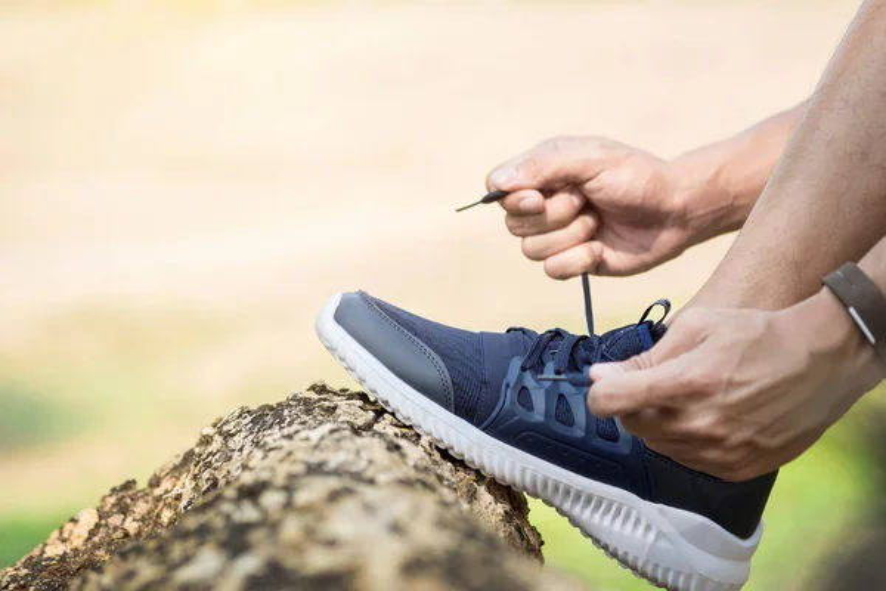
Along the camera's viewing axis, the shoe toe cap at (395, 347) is 81 cm out.
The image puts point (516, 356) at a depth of 82 cm.
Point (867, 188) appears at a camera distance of 76 cm.
